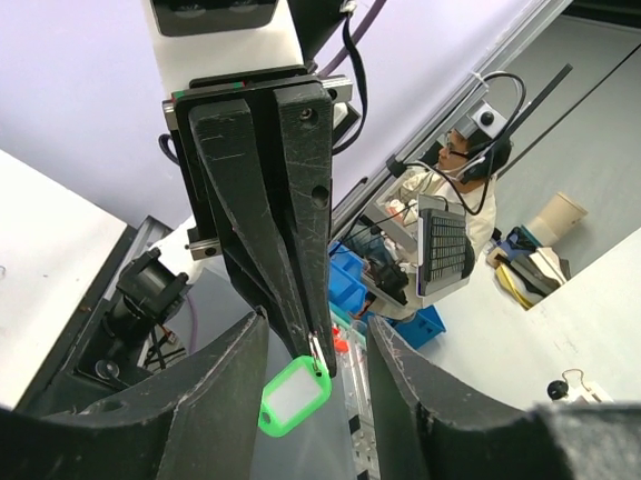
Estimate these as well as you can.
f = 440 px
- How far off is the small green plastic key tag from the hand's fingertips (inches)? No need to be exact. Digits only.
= 2
